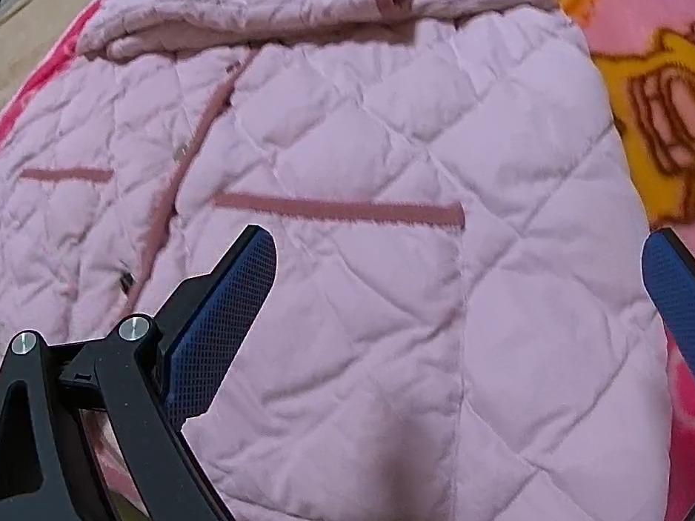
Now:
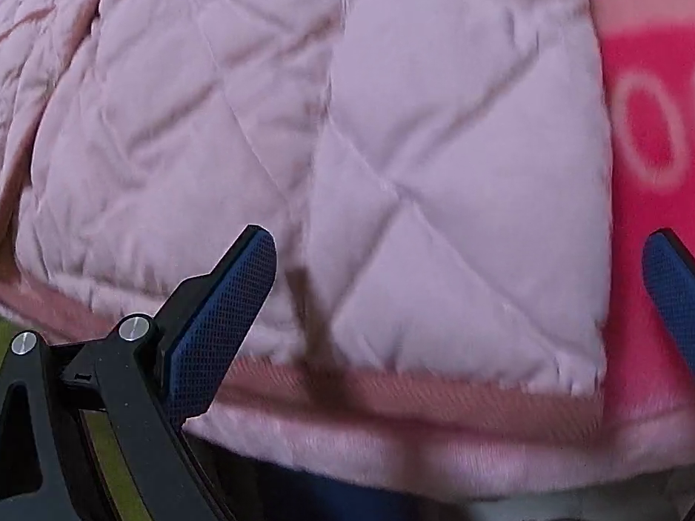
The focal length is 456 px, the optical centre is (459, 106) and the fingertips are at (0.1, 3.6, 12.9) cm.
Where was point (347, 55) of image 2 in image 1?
[479, 351]
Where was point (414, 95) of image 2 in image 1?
[544, 400]
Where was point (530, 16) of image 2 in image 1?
[620, 321]
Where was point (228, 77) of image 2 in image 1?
[367, 356]
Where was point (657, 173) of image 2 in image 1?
out of view
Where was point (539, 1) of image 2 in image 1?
[626, 307]
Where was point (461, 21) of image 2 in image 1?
[574, 331]
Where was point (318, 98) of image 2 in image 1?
[458, 389]
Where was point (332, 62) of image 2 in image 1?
[462, 353]
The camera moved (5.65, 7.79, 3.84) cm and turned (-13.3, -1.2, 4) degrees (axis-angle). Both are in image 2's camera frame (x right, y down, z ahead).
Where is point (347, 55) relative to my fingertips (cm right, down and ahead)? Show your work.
In image 1: (479, 351)
Lens distortion: too large to triangulate
Estimated depth ≈ 15.2 cm
Right of the camera = (x - centre x) · depth / focal length = (347 - 459) · 15.2 / 456 = -3.7 cm
Down from the camera = (y - centre y) · depth / focal length = (55 - 106) · 15.2 / 456 = -1.7 cm
Offset = (right, down, depth) - fingertips = (-3.7, -1.7, 15.2) - (0.1, 3.6, 12.9) = (-3.8, -5.3, 2.3) cm
Would closing now pinch that exact spot? no
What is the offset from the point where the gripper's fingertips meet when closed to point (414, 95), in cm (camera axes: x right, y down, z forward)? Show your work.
In image 1: (544, 400)
Lens distortion: too large to triangulate
Estimated depth ≈ 13.8 cm
Right of the camera = (x - centre x) · depth / focal length = (414 - 459) · 13.8 / 456 = -1.4 cm
Down from the camera = (y - centre y) · depth / focal length = (95 - 106) · 13.8 / 456 = -0.3 cm
Offset = (right, down, depth) - fingertips = (-1.4, -0.3, 13.8) - (0.1, 3.6, 12.9) = (-1.5, -3.9, 0.9) cm
Would closing now pinch that exact spot? no
